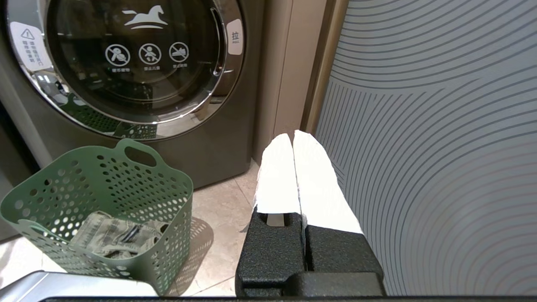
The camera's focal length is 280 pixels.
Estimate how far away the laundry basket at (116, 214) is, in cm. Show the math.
True size: about 45.0 cm
Opposite edges: (50, 164), (181, 265)
Size in the image = sqrt((181 - 50)^2 + (265 - 164)^2) = 165 px
Distance from the camera = focal length * true size / size in the image = 280 * 45.0 / 165 = 76.4 cm
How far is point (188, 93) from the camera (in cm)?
82.3
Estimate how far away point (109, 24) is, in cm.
63.2
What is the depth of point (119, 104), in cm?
74.5
